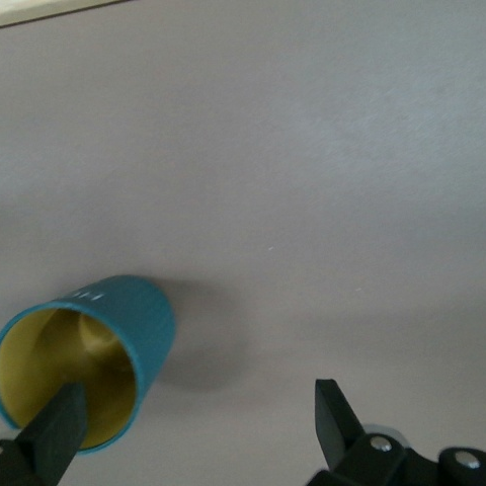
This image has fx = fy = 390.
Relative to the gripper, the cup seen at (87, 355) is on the left.
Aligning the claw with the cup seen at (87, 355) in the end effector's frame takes 8.6 cm to the left and 3.2 cm down.
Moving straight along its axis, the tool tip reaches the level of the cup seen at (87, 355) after 11.0 cm.
